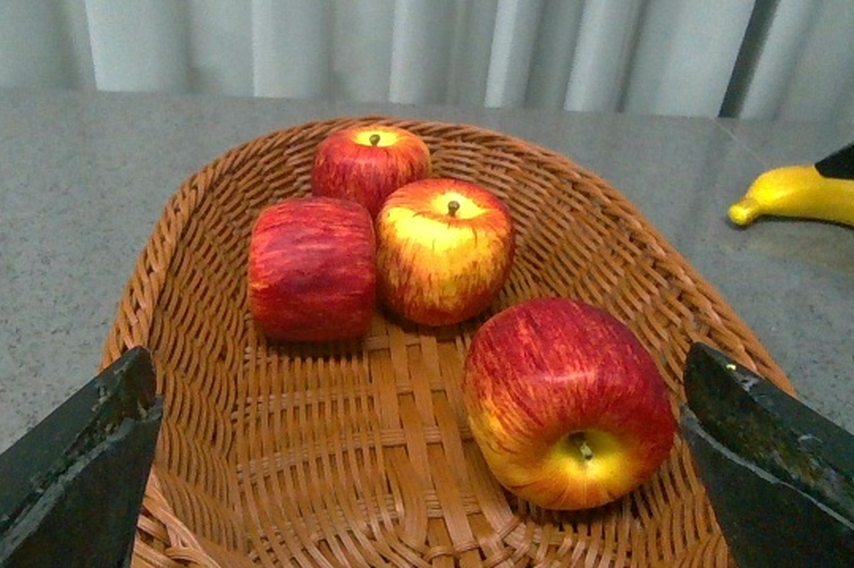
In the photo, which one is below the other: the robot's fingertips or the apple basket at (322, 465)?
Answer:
the apple basket at (322, 465)
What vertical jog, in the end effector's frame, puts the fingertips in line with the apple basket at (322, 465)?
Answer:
5.4 in down
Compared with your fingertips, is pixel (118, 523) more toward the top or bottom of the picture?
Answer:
bottom
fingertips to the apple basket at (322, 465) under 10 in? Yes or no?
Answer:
yes
